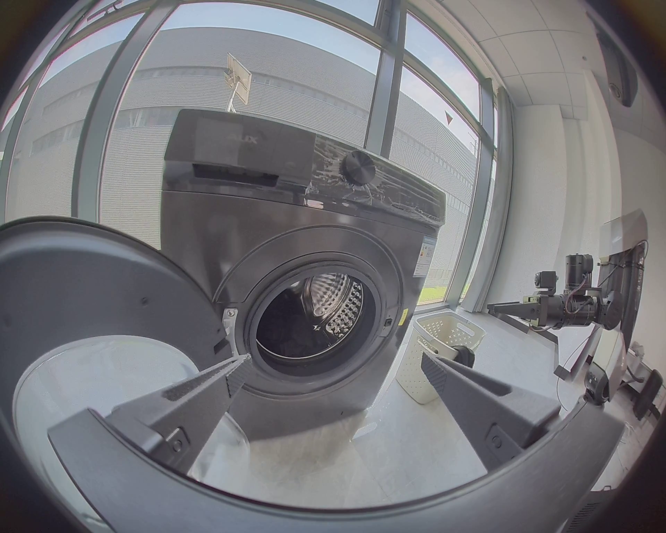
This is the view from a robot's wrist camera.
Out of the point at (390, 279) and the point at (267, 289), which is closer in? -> The point at (267, 289).
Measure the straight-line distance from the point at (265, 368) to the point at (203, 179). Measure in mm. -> Approx. 373 millimeters.
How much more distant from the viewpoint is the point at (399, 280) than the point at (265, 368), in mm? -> Approx. 77 millimeters.
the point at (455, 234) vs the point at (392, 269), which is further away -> The point at (455, 234).
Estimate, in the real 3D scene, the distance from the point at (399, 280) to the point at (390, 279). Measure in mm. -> Approx. 31 millimeters.
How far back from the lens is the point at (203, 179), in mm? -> Approx. 195 millimeters.
